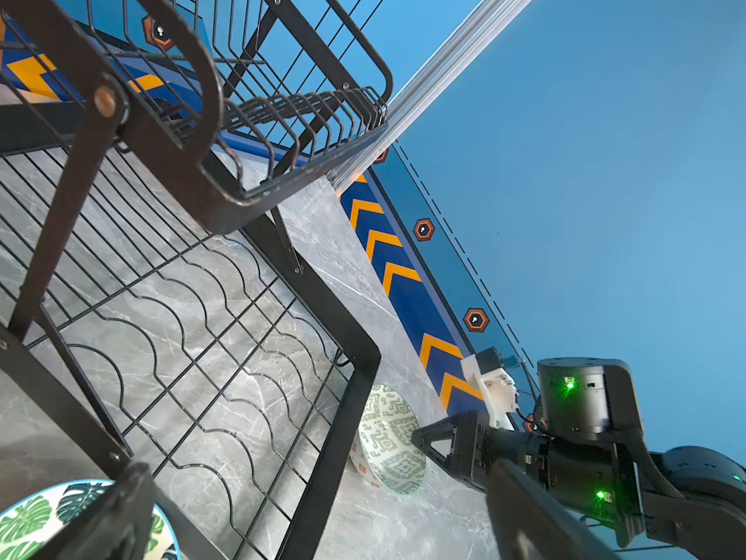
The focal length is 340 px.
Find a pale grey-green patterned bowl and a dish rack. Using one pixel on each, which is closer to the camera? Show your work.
Pale grey-green patterned bowl: pixel (385, 458), depth ≈ 42.8 cm
Dish rack: pixel (71, 217), depth ≈ 14.6 cm
Comparison: 14.6 < 42.8
Answer: dish rack
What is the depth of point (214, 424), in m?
0.332
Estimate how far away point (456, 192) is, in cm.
67.0
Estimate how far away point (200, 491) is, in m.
0.297
